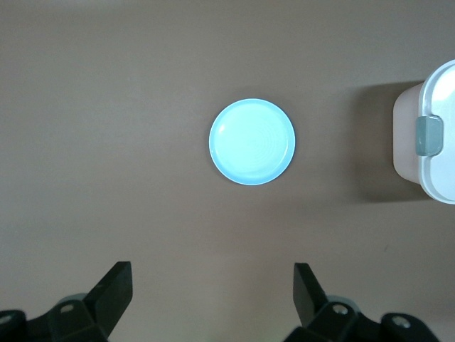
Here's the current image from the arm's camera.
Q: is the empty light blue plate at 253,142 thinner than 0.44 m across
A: Yes.
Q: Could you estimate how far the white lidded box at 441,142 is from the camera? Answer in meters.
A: Around 0.445 m.
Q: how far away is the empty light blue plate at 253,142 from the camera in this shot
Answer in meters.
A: Somewhere near 0.606 m.
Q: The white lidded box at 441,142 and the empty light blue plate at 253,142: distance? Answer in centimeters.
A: Somewhere around 33.5 cm.
